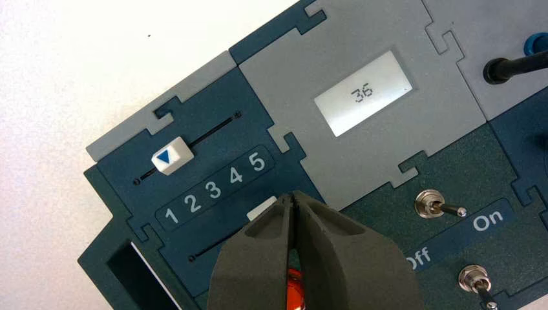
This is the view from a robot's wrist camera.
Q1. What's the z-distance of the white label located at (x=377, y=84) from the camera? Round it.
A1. 0.15 m

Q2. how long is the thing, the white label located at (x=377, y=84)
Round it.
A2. 0.05 m

